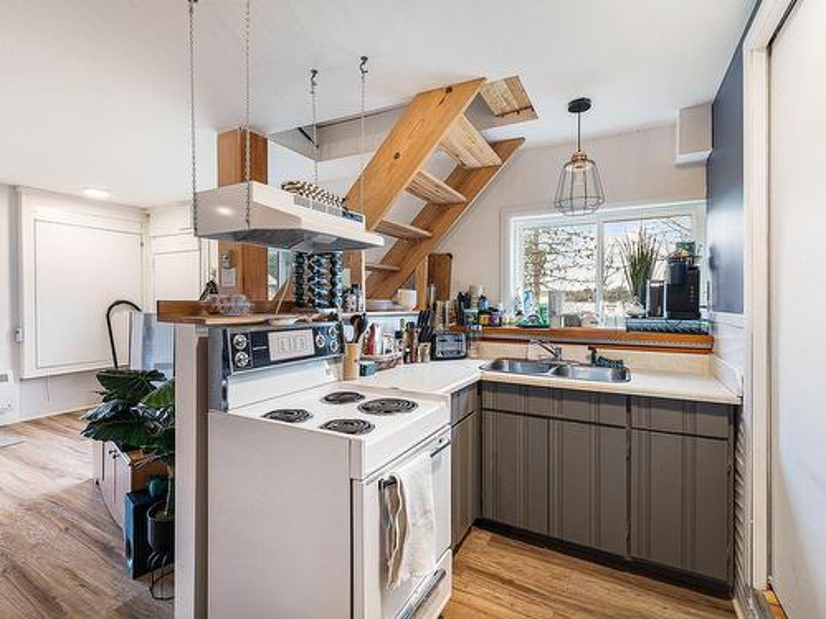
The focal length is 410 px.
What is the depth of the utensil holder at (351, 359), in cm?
203.9
